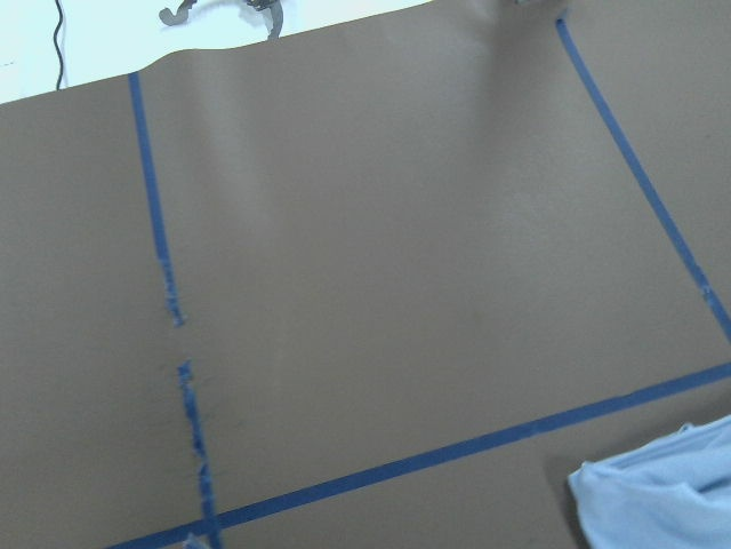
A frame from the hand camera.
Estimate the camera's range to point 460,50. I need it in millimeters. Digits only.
494
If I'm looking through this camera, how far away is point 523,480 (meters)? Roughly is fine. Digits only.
0.36
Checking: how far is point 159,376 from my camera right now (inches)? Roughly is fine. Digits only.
16
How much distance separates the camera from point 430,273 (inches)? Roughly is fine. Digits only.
16
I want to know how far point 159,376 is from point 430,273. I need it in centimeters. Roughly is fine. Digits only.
22
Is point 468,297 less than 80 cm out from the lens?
yes
